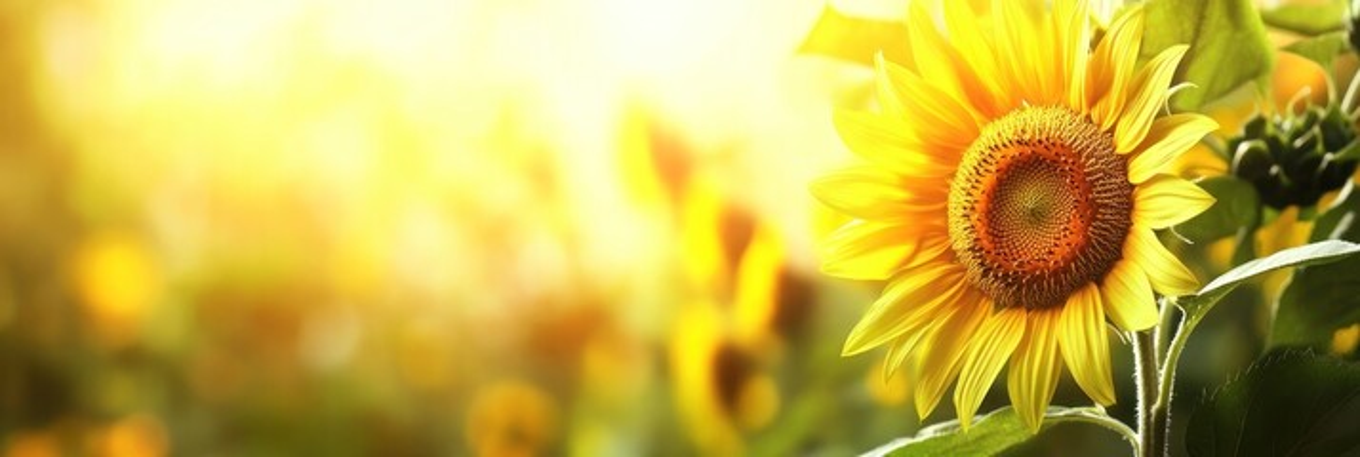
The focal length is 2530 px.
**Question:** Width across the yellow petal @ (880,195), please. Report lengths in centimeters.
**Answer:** 2

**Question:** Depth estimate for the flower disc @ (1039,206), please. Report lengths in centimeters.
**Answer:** 121

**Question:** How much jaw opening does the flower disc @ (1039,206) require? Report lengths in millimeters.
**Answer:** 98

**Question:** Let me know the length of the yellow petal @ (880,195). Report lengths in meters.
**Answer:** 0.07

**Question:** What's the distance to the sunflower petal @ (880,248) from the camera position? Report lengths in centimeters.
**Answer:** 124

